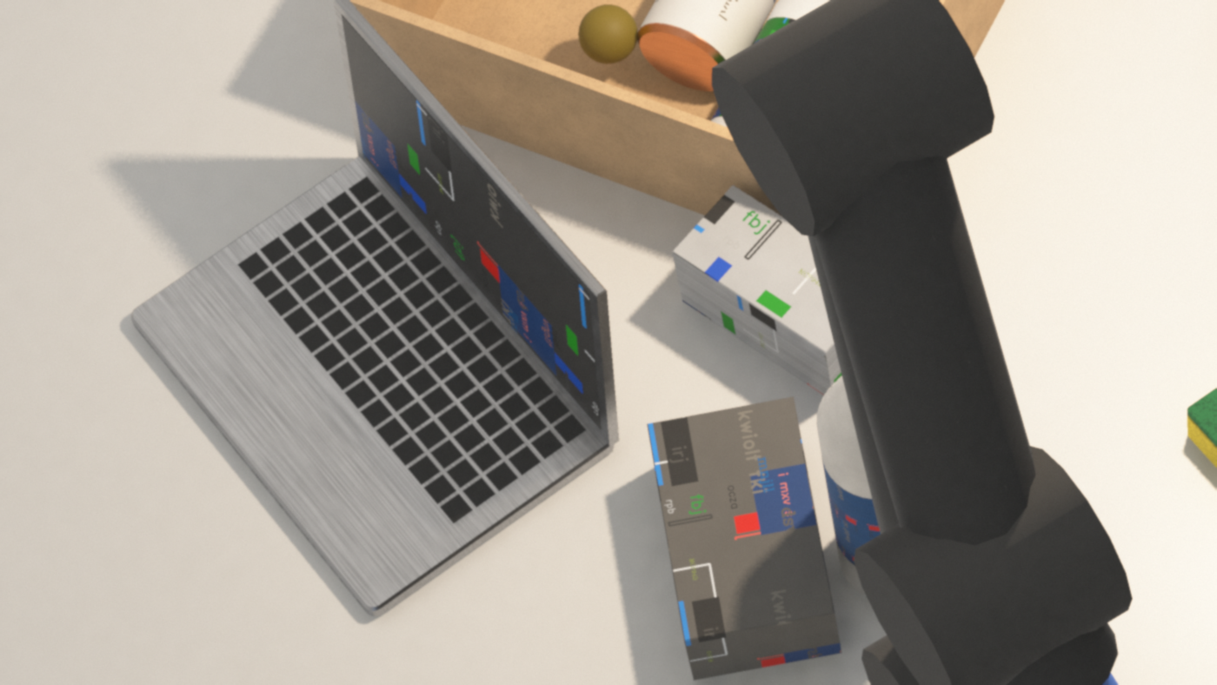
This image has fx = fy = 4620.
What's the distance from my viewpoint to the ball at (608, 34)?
322 cm
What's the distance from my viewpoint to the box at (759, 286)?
310 cm
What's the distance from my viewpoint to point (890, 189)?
231 cm
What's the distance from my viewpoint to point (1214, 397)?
305 cm
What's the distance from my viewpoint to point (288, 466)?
314 cm
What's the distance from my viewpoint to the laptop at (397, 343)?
317 cm
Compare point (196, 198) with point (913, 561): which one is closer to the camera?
Point (913, 561)
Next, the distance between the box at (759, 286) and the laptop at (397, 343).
26 cm
